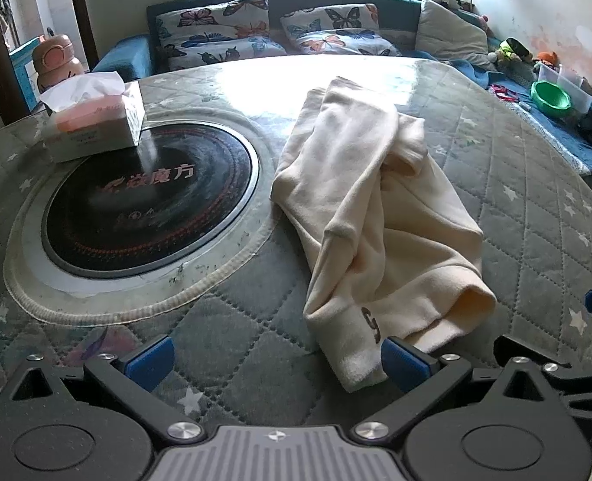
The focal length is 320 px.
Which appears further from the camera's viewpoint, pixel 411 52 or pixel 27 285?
pixel 411 52

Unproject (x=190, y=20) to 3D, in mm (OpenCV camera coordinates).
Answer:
(-532, -1174, 1338)

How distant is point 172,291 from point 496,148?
0.414 m

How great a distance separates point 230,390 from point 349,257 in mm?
101

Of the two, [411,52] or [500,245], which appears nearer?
[500,245]

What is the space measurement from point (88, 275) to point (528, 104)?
199.4 centimetres

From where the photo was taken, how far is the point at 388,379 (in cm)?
17.2

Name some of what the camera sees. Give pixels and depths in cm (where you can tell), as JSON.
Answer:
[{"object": "green bowl", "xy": [551, 99]}, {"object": "quilted round table", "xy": [233, 327], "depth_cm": 19.3}, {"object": "black induction hob", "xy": [147, 203], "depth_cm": 27.5}, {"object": "tissue box", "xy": [95, 117], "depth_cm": 29.5}, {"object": "cream garment", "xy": [375, 223], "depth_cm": 20.4}]

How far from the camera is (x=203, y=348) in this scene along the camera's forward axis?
0.183 m

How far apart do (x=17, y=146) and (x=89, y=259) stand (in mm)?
377

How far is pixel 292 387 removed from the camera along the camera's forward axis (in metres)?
0.170

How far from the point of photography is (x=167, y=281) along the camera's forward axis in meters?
0.217

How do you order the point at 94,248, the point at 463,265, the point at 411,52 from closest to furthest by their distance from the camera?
1. the point at 463,265
2. the point at 94,248
3. the point at 411,52

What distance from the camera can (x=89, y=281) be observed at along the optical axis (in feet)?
0.708

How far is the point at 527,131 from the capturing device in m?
0.410

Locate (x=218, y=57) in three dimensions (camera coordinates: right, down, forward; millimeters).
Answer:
(-363, -900, 1358)

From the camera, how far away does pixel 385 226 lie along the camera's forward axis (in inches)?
9.01

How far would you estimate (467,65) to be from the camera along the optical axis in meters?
1.572
